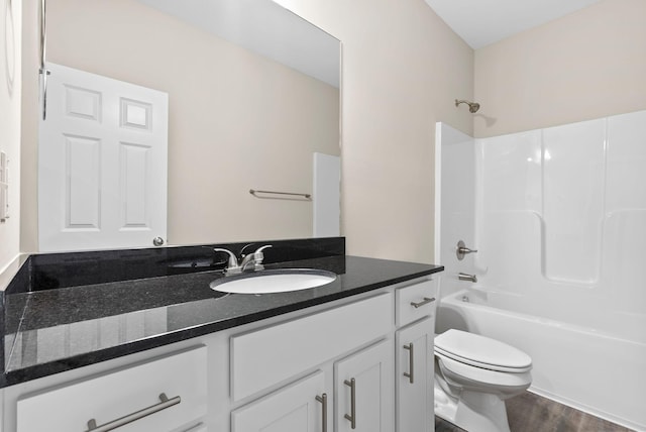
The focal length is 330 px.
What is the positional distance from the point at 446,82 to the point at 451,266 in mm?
1414

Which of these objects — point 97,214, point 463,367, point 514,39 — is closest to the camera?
point 97,214

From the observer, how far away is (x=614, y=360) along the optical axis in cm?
175

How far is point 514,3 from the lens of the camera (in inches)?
89.9

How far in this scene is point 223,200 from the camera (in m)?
1.25

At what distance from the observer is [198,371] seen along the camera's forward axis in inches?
24.7

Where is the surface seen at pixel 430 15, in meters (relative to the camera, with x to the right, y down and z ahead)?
(0.77, -1.43, 2.33)

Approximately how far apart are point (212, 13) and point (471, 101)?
8.02ft

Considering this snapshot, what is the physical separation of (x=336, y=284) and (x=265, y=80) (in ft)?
3.08

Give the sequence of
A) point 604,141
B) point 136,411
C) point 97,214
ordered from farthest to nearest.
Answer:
point 604,141, point 97,214, point 136,411

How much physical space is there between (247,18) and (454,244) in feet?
6.66

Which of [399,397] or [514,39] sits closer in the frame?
[399,397]

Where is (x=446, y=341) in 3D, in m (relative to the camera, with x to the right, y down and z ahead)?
(0.65, 0.66, 1.72)

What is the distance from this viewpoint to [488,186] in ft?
9.06

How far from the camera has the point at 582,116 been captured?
2.37 meters

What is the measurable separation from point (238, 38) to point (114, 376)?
4.10ft

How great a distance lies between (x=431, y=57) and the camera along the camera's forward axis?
7.67ft

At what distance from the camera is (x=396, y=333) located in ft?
3.76

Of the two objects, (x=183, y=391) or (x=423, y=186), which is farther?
(x=423, y=186)

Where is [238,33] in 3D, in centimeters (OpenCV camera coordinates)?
(-34, -73, 131)

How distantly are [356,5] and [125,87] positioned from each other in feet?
4.37

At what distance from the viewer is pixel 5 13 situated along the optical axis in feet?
2.22

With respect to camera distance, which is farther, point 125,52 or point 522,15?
point 522,15
